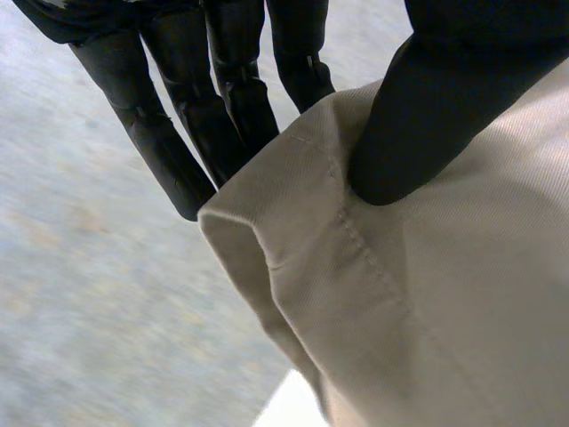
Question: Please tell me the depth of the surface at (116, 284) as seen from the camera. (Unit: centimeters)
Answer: 51.8 centimeters

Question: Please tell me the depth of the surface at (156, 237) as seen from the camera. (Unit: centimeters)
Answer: 53.4 centimeters

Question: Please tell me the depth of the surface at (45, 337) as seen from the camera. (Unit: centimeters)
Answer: 49.3 centimeters

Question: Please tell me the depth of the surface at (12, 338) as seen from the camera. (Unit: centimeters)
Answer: 48.2 centimeters

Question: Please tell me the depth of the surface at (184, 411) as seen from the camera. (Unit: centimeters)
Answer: 54.1 centimeters

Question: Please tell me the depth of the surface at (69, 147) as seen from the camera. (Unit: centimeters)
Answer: 50.3 centimeters

